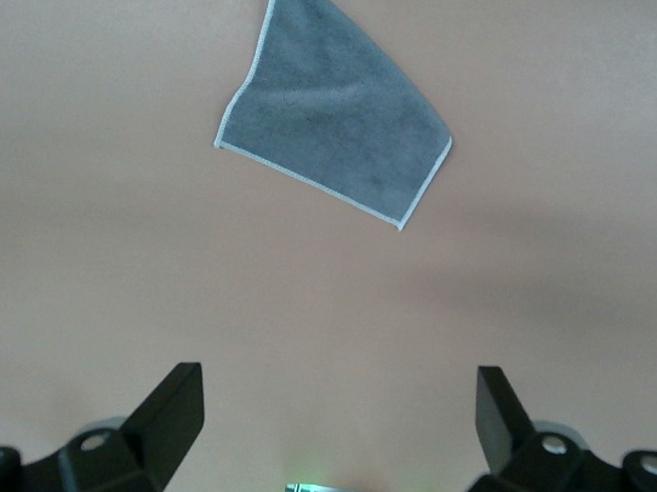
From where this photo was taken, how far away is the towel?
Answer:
20.9 inches
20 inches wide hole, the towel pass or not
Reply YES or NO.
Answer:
YES
